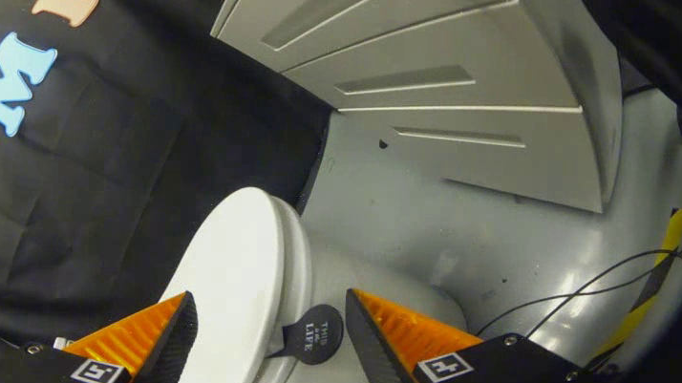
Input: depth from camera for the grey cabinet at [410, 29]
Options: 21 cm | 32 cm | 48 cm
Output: 21 cm
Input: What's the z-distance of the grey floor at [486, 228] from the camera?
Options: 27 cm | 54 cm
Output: 54 cm
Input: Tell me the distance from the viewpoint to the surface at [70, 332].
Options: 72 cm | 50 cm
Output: 72 cm
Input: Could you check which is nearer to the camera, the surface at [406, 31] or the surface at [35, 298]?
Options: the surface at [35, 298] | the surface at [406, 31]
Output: the surface at [406, 31]
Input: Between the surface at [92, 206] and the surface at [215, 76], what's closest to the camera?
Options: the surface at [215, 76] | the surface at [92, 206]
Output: the surface at [92, 206]
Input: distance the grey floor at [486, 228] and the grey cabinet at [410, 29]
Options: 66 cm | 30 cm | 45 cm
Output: 45 cm
